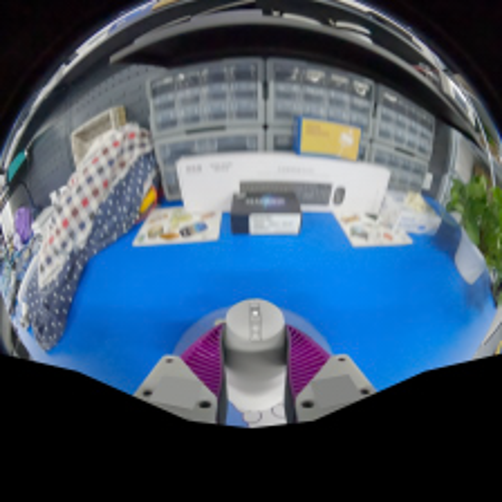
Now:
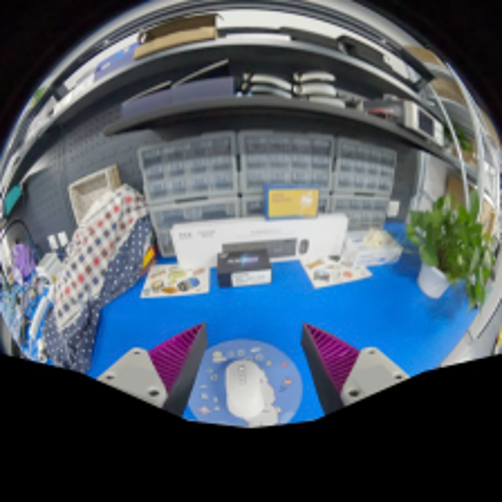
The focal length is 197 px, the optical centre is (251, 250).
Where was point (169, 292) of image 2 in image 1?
[168, 238]
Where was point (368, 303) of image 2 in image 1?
[412, 274]
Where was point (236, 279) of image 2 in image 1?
[255, 223]
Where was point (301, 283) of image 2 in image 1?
[335, 238]
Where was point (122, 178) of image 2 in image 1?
[128, 118]
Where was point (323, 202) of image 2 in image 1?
[362, 150]
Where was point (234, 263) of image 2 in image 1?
[253, 204]
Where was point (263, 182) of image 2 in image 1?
[294, 114]
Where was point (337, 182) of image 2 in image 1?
[377, 130]
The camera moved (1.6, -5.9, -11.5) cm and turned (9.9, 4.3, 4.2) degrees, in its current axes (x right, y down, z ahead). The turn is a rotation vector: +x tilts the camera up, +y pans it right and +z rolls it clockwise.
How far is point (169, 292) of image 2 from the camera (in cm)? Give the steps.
Match in image 1: (168, 238)
Lens distortion: too large to triangulate
Estimated depth: about 50.5 cm
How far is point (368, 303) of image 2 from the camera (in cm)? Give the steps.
Match in image 1: (412, 274)
Lens distortion: too large to triangulate
Estimated depth: about 43.8 cm
